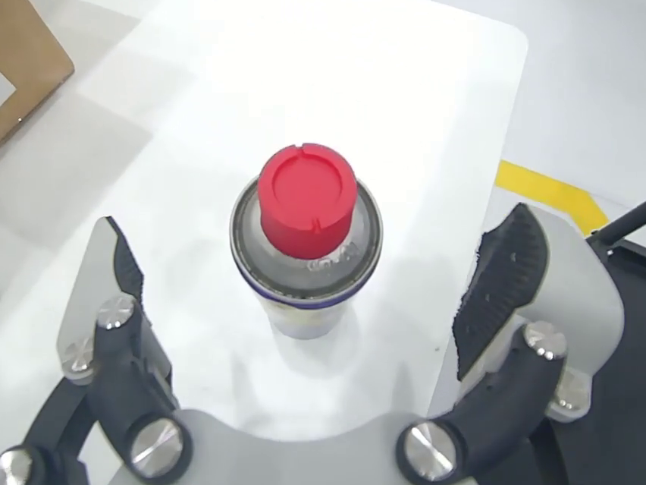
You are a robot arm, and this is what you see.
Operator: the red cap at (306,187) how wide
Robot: 29 millimetres
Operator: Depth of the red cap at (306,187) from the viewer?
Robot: 112 millimetres
